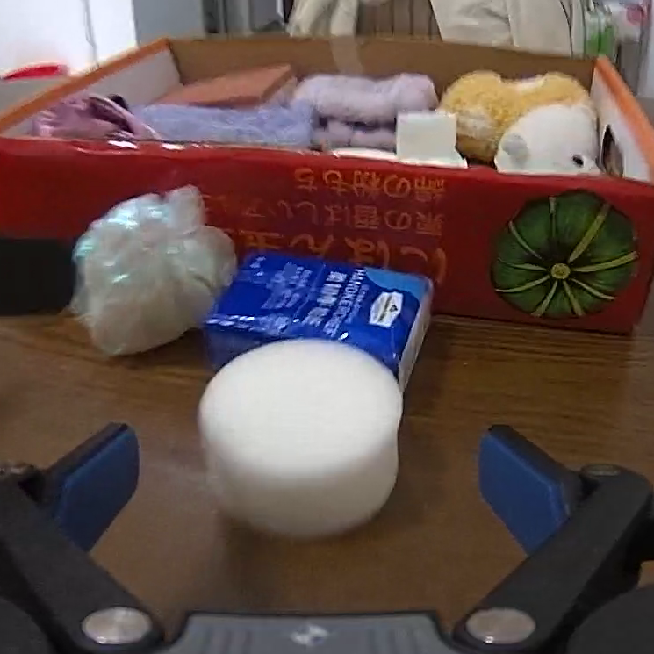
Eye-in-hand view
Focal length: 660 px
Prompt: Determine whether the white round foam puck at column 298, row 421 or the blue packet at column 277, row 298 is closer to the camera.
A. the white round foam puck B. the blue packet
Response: A.

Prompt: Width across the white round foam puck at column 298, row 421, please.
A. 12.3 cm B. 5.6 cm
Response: B.

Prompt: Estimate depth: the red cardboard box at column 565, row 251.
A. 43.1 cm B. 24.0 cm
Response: B.

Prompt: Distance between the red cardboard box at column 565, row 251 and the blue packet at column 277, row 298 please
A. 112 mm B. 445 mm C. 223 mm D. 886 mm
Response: A.

